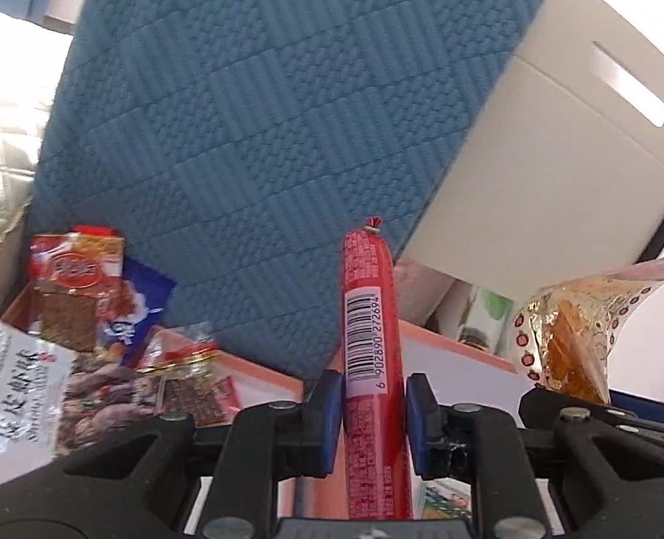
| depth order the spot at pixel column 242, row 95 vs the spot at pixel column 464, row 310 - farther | the spot at pixel column 464, row 310 |
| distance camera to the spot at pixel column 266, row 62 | 369 millimetres |
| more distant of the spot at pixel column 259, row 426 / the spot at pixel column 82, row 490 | the spot at pixel column 259, row 426 |
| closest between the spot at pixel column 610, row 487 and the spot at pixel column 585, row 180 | the spot at pixel column 610, row 487 |
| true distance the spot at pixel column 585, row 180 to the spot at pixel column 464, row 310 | 758 millimetres |
